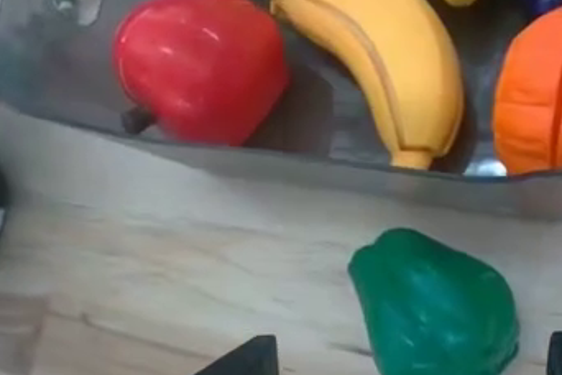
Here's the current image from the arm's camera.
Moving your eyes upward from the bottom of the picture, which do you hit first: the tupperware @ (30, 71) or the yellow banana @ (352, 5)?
the tupperware

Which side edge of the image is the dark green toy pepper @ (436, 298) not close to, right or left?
left

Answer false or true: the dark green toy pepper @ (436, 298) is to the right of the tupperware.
true

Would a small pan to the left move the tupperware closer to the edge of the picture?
no

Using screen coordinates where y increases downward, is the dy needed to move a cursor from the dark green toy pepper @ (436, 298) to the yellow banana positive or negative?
negative

